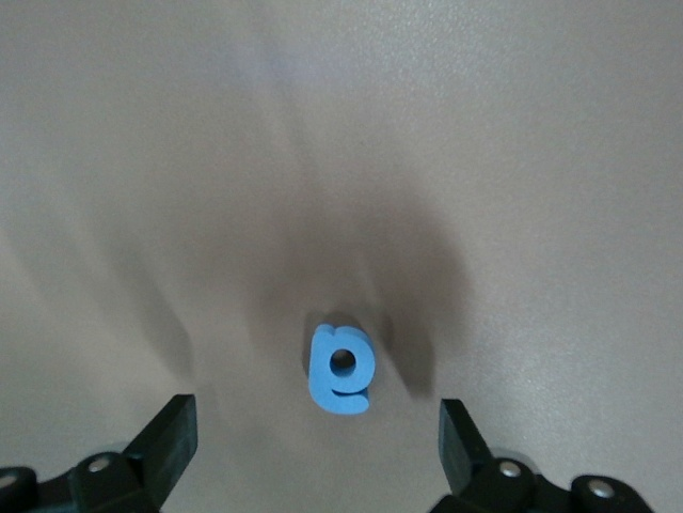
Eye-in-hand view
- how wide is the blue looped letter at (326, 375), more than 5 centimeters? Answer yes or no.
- no
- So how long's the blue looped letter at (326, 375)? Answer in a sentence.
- The length of the blue looped letter at (326, 375) is about 3.4 centimeters.
